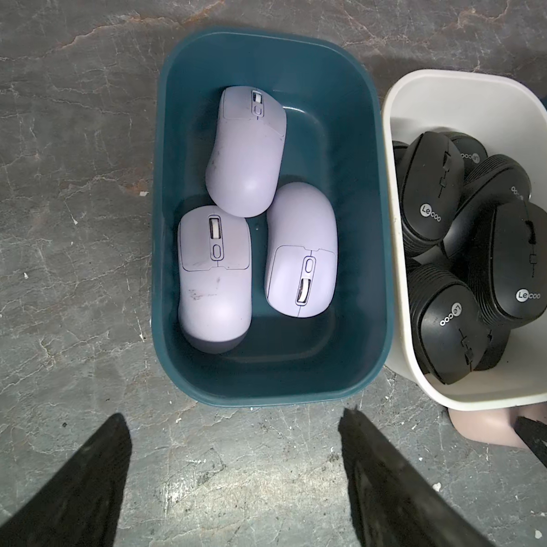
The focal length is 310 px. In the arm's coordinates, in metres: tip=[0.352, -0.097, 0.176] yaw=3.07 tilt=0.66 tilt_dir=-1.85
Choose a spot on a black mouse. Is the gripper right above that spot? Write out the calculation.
Black mouse: at (430, 166)
Where the gripper would land: (206, 367)
Offset right in the picture ≈ 0.171 m
Offset up in the picture ≈ 0.146 m
Picture right, in the arm's axes = (cos(yaw), sin(yaw)) = (cos(3.07), sin(3.07)) = (-0.997, 0.072)
Picture up, in the arm's axes = (-sin(yaw), cos(yaw)) = (-0.072, -0.997)
Move = offset right × picture right + offset up × picture up = 0.171 × (-0.997, 0.072) + 0.146 × (-0.072, -0.997) = (-0.181, -0.133) m
Goal = tip + move = (0.352, -0.097) + (-0.181, -0.133) = (0.171, -0.230) m
Distance to move = √((-0.181)² + (-0.133)²) = 0.225 m
Lined up (within 0.02 m)? 0.225 ≥ 0.02, so no
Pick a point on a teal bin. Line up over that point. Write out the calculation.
Teal bin: at (317, 358)
Where the gripper would land: (206, 367)
Offset right in the picture ≈ 0.093 m
Offset up in the picture ≈ 0.004 m
Picture right, in the arm's axes = (cos(yaw), sin(yaw)) = (cos(3.07), sin(3.07)) = (-0.997, 0.072)
Picture up, in the arm's axes = (-sin(yaw), cos(yaw)) = (-0.072, -0.997)
Move = offset right × picture right + offset up × picture up = 0.093 × (-0.997, 0.072) + 0.004 × (-0.072, -0.997) = (-0.093, 0.003) m
Goal = tip + move = (0.352, -0.097) + (-0.093, 0.003) = (0.259, -0.094) m
Distance to move = √((-0.093)² + 0.003²) = 0.093 m
Already lined up (within 0.02 m)? 0.093 ≥ 0.02, so no
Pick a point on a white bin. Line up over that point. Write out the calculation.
White bin: at (482, 105)
Where the gripper would land: (206, 367)
Offset right in the picture ≈ 0.242 m
Offset up in the picture ≈ 0.211 m
Picture right, in the arm's axes = (cos(yaw), sin(yaw)) = (cos(3.07), sin(3.07)) = (-0.997, 0.072)
Picture up, in the arm's axes = (-sin(yaw), cos(yaw)) = (-0.072, -0.997)
Move = offset right × picture right + offset up × picture up = 0.242 × (-0.997, 0.072) + 0.211 × (-0.072, -0.997) = (-0.256, -0.193) m
Goal = tip + move = (0.352, -0.097) + (-0.256, -0.193) = (0.096, -0.290) m
Distance to move = √((-0.256)² + (-0.193)²) = 0.321 m
Already lined up (within 0.02 m)? 0.321 ≥ 0.02, so no
